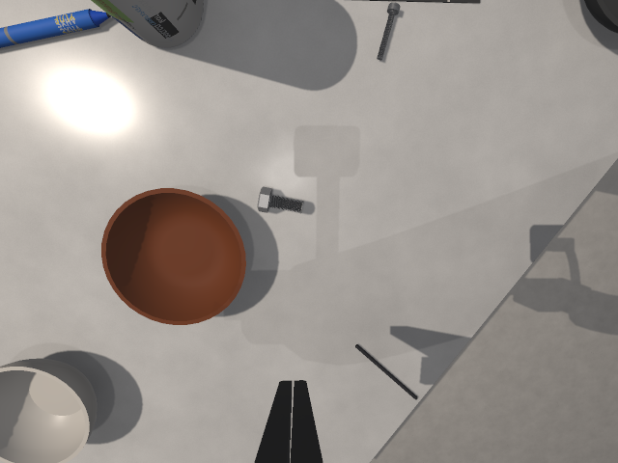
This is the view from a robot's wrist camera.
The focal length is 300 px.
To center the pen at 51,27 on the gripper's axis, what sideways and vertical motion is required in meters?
0.151 m left, 0.183 m up
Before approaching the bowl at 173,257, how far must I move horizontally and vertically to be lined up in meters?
0.092 m left, 0.032 m up
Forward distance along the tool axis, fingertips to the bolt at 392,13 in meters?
~0.097 m
